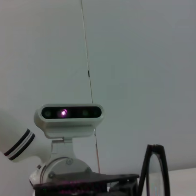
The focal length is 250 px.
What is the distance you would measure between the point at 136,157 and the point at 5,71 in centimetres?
49.0

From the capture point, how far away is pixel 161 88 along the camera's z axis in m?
0.79

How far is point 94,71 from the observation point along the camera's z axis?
2.494ft

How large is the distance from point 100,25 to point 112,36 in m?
0.05

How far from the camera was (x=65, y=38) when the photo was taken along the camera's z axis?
0.74 metres

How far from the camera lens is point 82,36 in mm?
740

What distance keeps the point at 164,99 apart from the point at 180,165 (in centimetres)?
23.1

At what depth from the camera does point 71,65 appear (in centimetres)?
75.0

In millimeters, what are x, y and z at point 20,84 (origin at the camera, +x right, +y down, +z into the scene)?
(-234, -41, 744)

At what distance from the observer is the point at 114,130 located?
0.80m

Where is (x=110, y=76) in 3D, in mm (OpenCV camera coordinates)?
(37, -65, 767)

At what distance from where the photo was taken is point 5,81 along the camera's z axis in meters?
0.74

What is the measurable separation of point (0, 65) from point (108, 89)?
331 millimetres

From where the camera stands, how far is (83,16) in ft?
2.40
